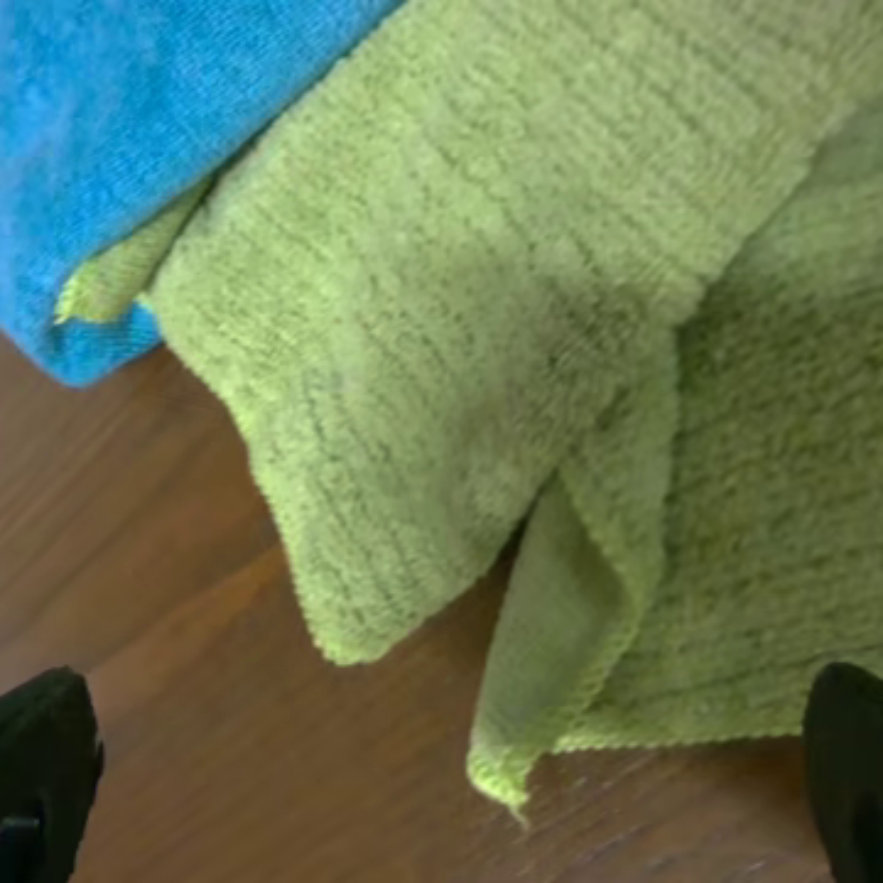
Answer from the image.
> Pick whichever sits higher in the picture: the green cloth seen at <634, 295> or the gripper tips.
The green cloth seen at <634, 295>
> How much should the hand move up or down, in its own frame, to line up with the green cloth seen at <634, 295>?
Up 3.8 centimetres
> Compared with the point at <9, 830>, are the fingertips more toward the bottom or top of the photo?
Top
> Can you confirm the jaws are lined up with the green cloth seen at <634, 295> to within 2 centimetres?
No
